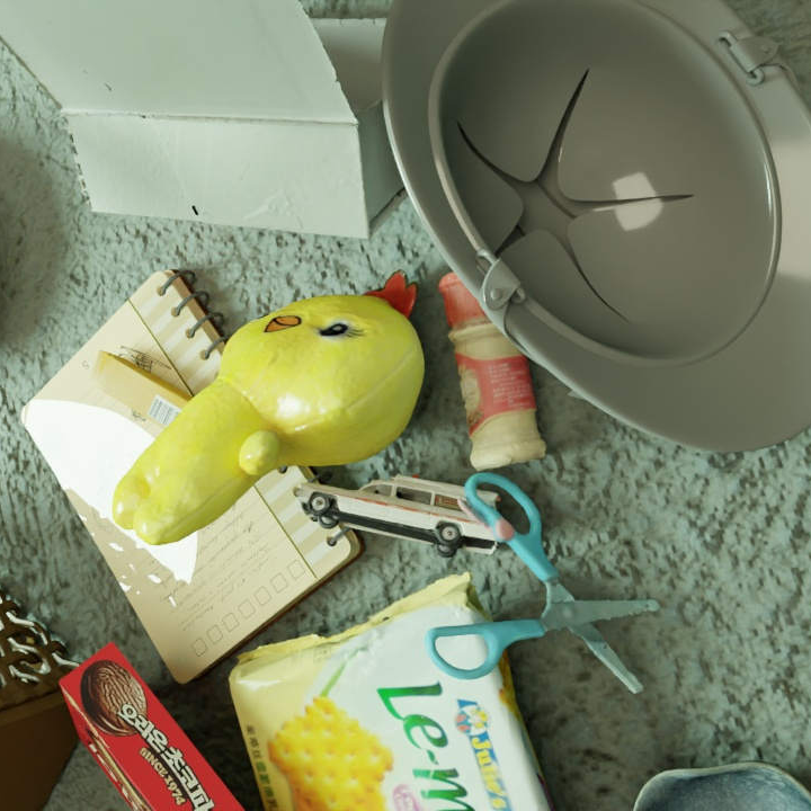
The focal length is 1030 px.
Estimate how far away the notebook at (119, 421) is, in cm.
66.1
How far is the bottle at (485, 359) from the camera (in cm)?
55.9
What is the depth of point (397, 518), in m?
0.55
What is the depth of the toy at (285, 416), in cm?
55.8
